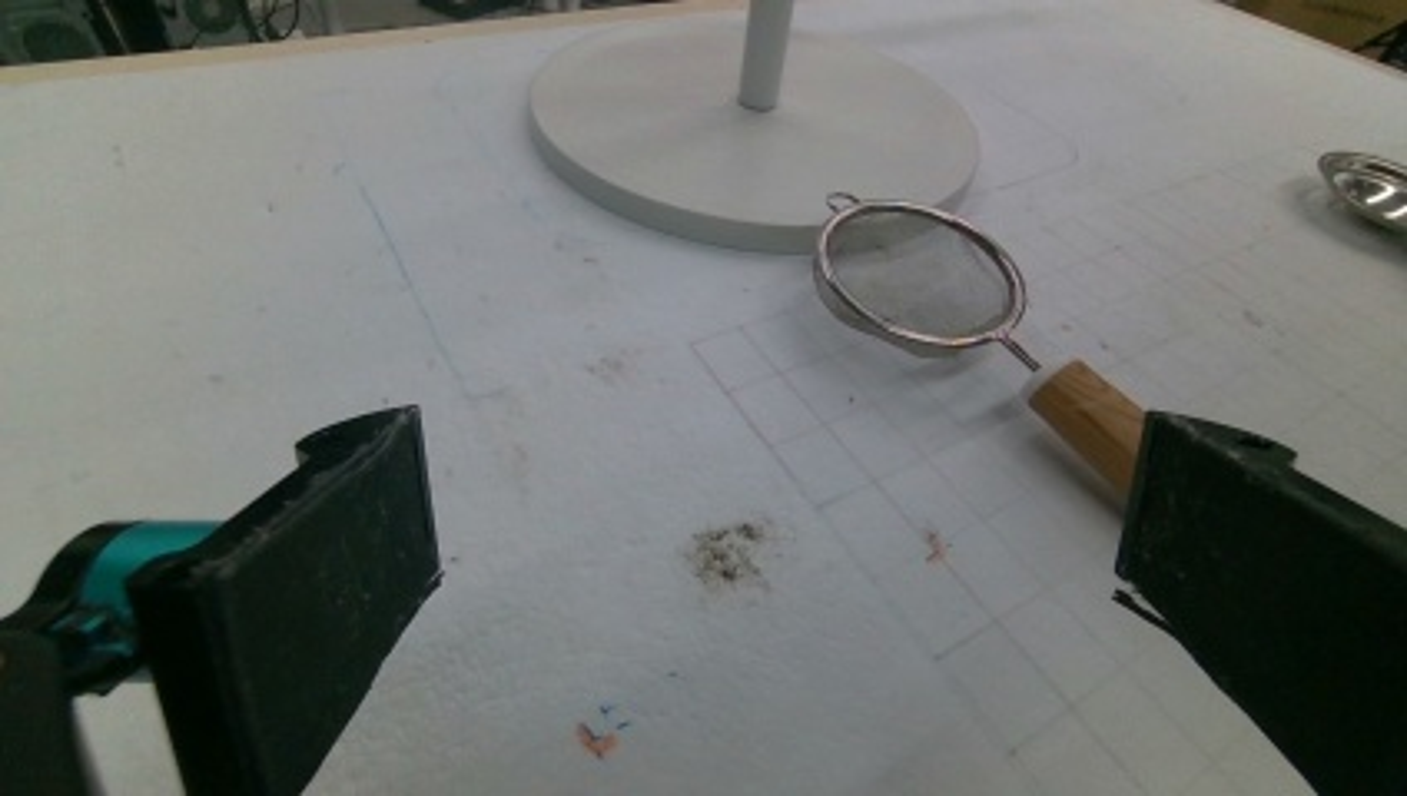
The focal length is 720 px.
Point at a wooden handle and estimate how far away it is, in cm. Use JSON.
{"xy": [1083, 406], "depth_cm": 20.1}
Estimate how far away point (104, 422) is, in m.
0.192
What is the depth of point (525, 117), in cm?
33.0
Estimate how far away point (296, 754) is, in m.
0.062
